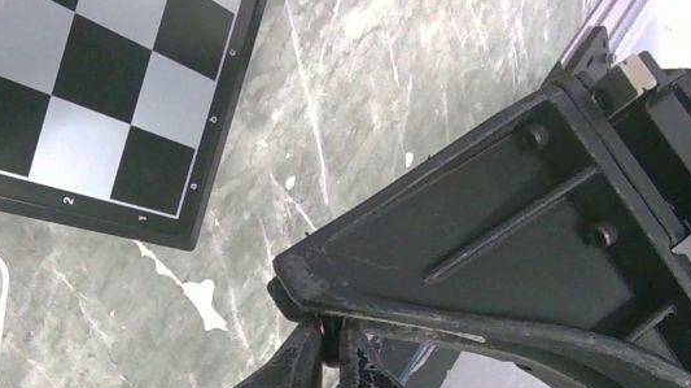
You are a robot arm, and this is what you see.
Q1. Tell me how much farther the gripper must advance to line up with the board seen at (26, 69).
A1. 9.6 cm.

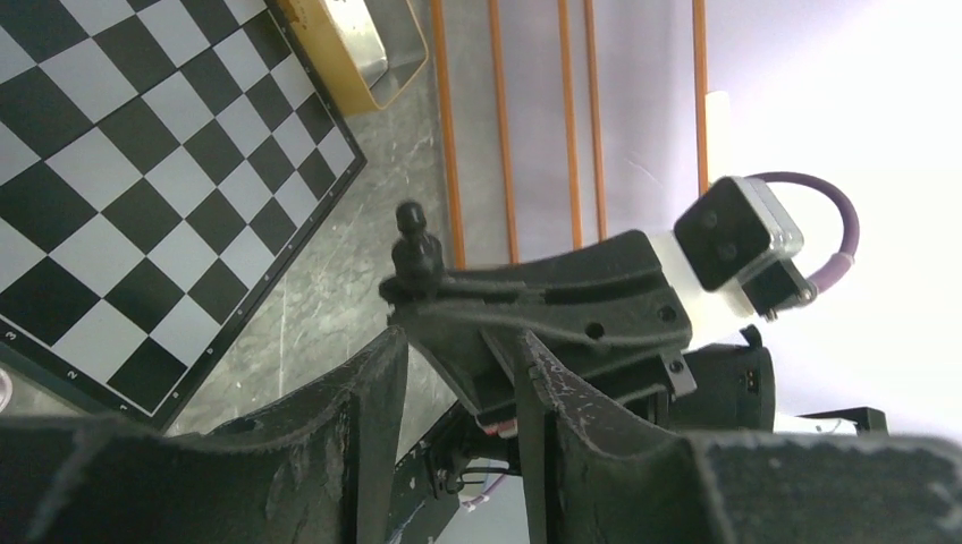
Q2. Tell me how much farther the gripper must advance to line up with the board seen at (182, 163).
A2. 15.4 cm.

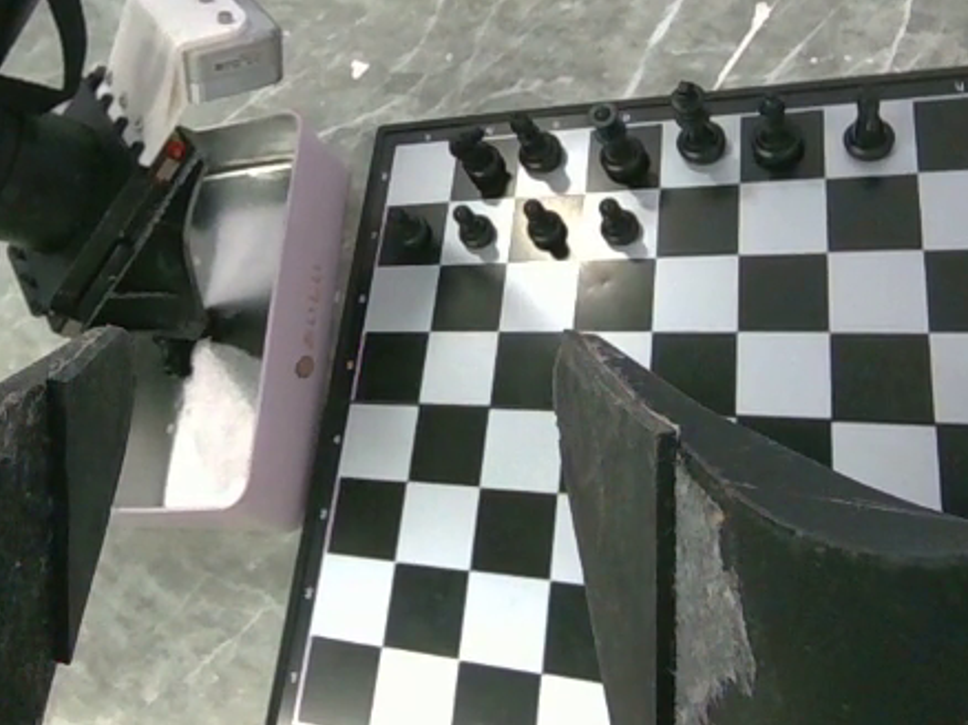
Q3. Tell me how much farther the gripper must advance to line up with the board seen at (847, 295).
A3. 12.6 cm.

